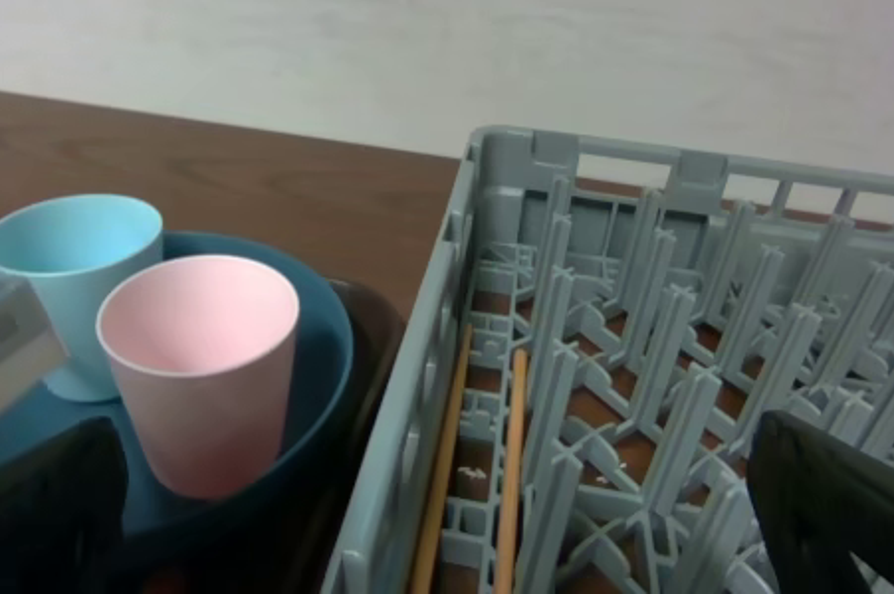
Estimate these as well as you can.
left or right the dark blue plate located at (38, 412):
left
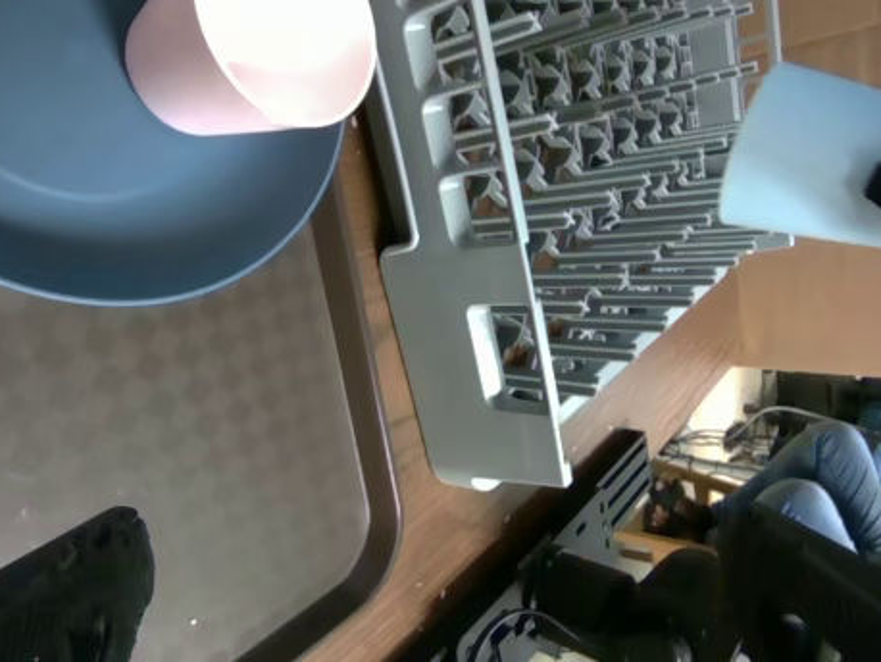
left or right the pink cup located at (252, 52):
left
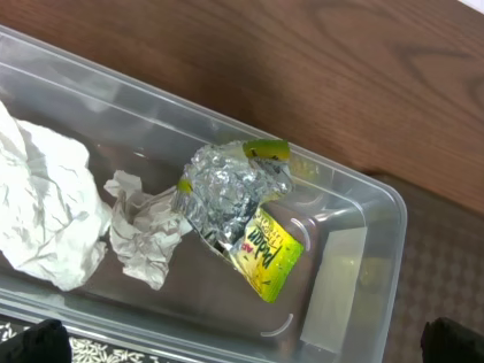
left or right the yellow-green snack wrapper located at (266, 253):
right
